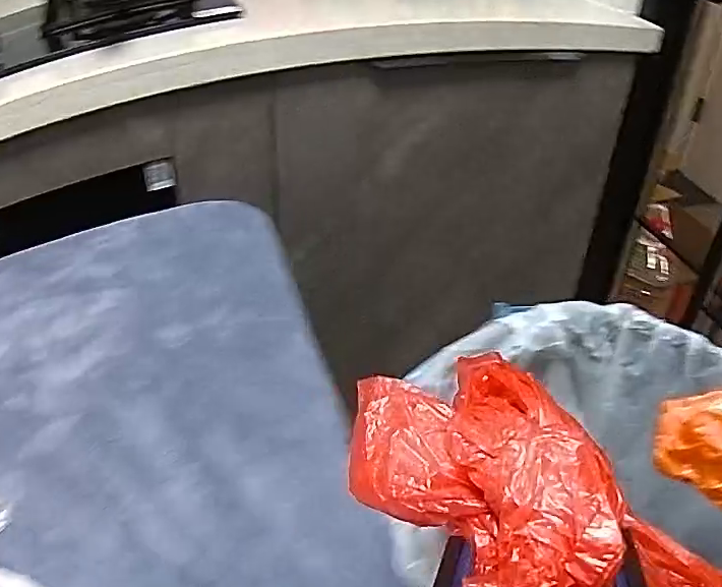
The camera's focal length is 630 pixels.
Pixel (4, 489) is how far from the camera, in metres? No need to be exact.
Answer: ~0.28 m.
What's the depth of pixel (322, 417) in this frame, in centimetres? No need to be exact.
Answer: ~31 cm.
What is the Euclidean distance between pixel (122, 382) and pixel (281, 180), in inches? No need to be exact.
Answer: ~18 in.
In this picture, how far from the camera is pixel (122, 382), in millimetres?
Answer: ~335 mm.
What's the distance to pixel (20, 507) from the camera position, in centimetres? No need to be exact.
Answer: ~27 cm.
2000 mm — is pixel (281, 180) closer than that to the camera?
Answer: Yes.
